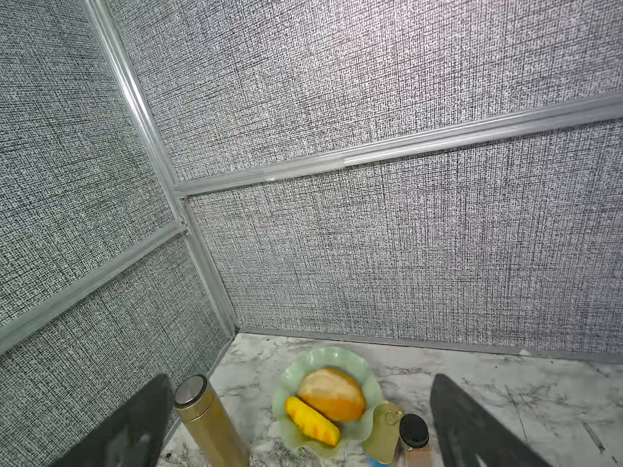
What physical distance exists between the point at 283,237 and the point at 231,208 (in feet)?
0.530

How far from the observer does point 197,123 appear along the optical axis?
1.992 feet

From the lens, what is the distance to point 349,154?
0.516 metres

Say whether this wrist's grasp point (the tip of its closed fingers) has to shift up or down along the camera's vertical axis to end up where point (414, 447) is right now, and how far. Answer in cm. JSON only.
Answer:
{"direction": "down", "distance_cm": 25.3}

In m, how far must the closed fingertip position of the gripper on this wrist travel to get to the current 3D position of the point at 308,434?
0.511

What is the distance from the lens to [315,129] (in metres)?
0.545

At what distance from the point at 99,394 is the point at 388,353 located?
658mm

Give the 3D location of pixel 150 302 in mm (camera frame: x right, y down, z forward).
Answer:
(-417, 170, 646)

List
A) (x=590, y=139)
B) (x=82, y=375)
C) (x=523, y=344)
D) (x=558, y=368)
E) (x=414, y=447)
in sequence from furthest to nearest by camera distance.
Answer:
(x=523, y=344) > (x=558, y=368) > (x=82, y=375) > (x=590, y=139) > (x=414, y=447)

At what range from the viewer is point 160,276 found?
67.8 centimetres

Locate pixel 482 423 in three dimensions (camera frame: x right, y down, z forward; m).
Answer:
(0.046, 0.048, 0.072)

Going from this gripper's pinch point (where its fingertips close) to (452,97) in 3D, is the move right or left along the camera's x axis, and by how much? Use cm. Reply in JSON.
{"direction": "right", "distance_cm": 24.4}

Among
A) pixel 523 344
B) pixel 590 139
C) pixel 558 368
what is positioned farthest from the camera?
pixel 523 344

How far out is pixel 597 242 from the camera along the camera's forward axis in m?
0.496

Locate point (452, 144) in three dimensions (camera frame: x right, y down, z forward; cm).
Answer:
(24.1, -14.4, 46.8)

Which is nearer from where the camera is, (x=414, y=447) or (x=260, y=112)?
(x=414, y=447)

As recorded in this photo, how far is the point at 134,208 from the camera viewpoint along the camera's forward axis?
614mm

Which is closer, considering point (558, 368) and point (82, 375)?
point (82, 375)

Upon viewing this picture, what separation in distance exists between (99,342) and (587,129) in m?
0.966

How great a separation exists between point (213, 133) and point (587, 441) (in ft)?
2.878

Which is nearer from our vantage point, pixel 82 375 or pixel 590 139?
pixel 590 139

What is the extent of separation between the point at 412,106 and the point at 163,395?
53.3cm

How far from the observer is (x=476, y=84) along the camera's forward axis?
0.448 metres

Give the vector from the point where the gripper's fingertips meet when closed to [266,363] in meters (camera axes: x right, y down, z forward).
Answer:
(-0.121, 0.291, 0.625)

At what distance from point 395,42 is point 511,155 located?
0.888 ft

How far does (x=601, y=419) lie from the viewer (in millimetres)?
459

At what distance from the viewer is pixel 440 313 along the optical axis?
650 millimetres
